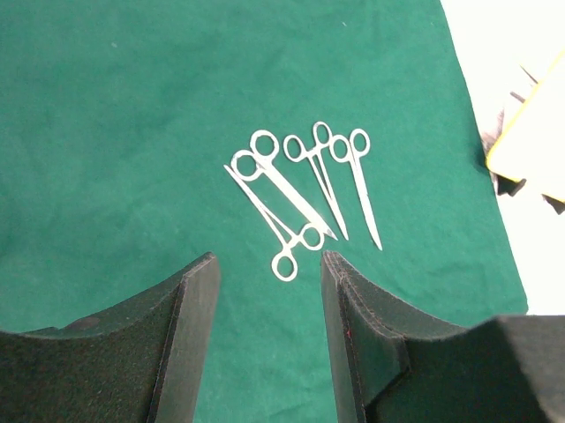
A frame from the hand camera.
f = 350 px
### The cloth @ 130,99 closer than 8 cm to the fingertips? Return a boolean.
false

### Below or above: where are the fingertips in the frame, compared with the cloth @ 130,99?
The fingertips appear below the cloth @ 130,99 in the frame.

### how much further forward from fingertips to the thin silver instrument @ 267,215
About 0.132 m along the axis.

